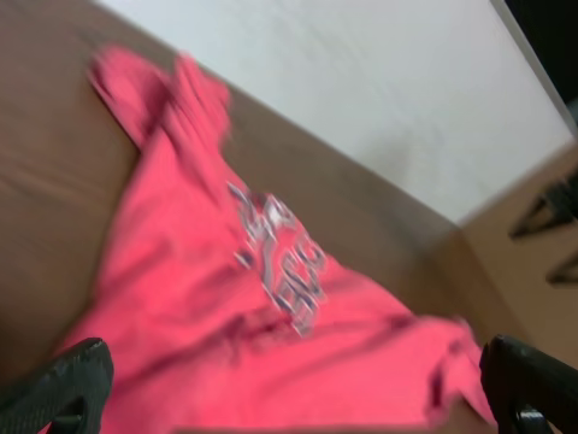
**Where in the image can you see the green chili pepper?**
I can't spot any green chili pepper.

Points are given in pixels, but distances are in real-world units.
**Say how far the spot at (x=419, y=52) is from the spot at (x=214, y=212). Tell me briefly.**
Close to 50 centimeters.

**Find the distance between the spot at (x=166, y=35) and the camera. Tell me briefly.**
It's 53 centimeters away.

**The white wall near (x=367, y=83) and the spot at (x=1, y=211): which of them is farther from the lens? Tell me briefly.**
It's the white wall near (x=367, y=83).

